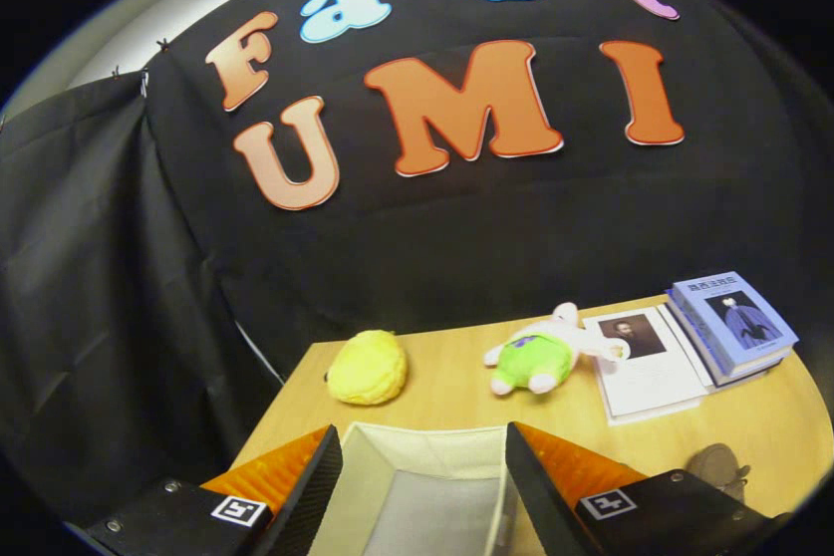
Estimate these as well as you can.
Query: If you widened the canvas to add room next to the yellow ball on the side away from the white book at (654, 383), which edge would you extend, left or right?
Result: Left.
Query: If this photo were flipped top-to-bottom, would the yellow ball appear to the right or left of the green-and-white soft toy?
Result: Left.
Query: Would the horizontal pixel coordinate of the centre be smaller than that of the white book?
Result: Yes.
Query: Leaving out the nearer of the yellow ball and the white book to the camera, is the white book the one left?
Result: No.
